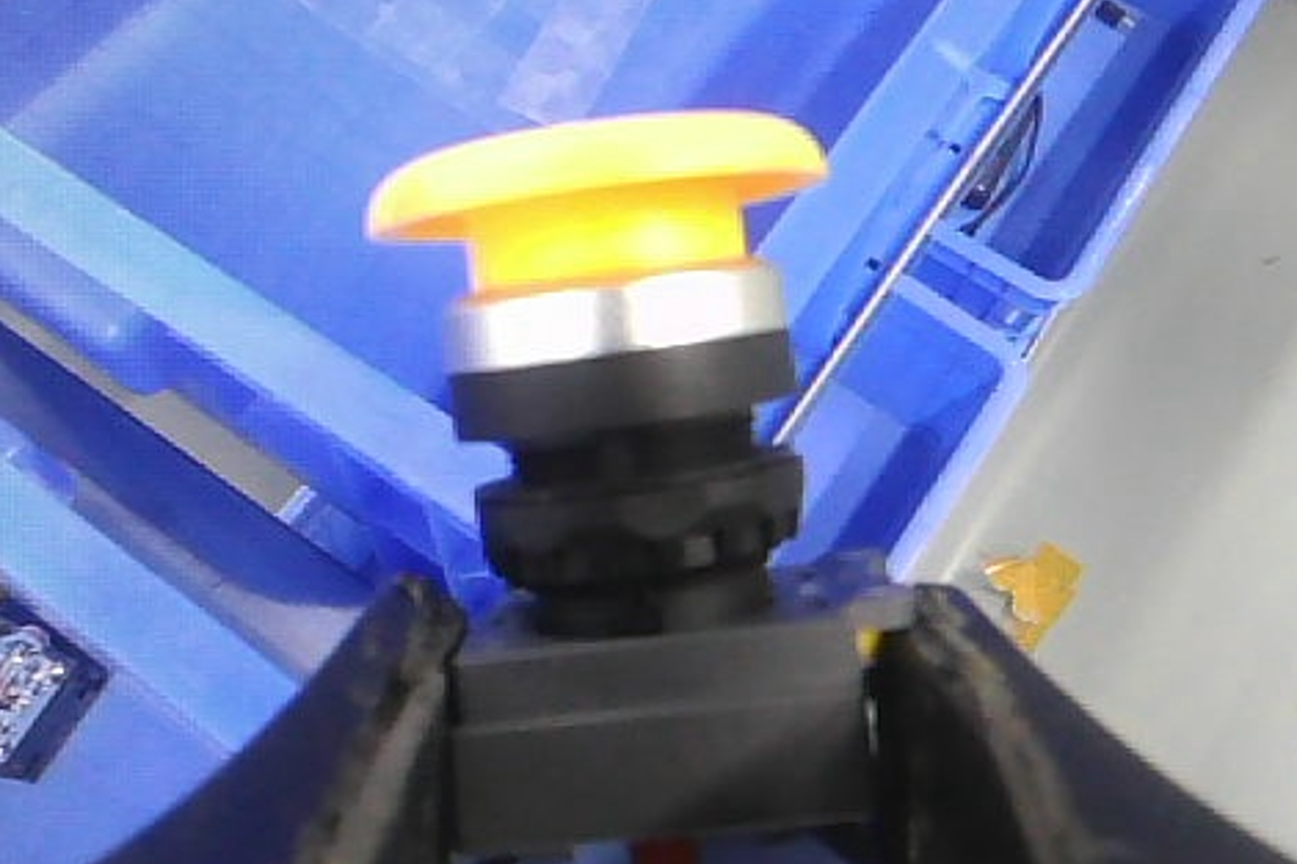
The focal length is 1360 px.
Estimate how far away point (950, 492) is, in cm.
81.9
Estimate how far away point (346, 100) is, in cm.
47.1
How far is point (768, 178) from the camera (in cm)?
11.5
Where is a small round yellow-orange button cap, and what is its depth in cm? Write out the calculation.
Position in the image: (602, 197)
Opposite edges: (371, 232), (825, 168)
Size in the image = sqrt((825 - 371)**2 + (232 - 168)**2) = 458 px
Actual size ~ 3.9 cm
Depth = focal length * actual size / size in the image = 1360 * 3.9 / 458 = 11.6 cm
